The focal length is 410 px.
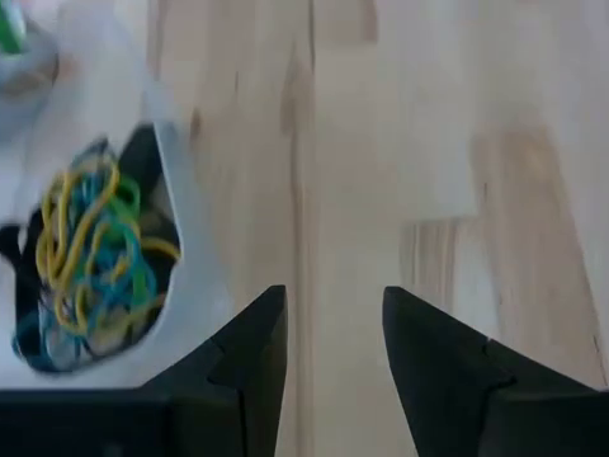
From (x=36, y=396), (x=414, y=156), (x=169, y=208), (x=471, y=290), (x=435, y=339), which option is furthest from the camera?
(x=169, y=208)

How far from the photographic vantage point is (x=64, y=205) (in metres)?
0.227

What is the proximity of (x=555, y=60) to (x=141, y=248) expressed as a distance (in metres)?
0.256

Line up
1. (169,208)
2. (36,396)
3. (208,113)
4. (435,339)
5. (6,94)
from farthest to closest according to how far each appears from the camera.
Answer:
(6,94) > (208,113) > (169,208) > (435,339) > (36,396)

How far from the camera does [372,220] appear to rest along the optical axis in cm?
23.0

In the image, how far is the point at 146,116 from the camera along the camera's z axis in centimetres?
29.7

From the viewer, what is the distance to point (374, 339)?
208 millimetres

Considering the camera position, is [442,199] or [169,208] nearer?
[442,199]

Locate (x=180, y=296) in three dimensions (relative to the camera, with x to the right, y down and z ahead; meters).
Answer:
(-0.073, 0.040, 0.240)

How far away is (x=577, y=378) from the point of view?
0.182 metres

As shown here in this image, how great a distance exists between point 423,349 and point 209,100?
0.253 meters

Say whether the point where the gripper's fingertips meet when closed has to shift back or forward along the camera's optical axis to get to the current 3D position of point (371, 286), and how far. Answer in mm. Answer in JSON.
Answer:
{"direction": "forward", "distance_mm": 108}

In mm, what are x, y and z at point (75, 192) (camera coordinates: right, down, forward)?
(-130, -20, 230)

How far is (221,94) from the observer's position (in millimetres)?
287

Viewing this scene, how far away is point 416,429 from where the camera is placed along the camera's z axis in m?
0.084

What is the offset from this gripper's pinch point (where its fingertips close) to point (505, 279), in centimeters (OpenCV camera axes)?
(9.1, 0.5, 9.4)

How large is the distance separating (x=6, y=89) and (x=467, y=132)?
0.328m

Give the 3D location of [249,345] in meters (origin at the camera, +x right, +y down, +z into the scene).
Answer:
(-0.010, 0.021, 0.072)

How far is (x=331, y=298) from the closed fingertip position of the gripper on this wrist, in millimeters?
112

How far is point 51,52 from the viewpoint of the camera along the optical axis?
1.107ft

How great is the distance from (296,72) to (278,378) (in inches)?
9.31

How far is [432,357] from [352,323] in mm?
140

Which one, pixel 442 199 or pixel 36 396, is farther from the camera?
pixel 442 199

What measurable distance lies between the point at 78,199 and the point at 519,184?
242mm

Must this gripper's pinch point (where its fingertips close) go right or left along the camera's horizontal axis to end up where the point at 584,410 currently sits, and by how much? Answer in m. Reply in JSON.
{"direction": "right", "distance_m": 0.020}

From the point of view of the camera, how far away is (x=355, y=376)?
0.204 meters

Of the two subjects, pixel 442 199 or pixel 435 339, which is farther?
pixel 442 199
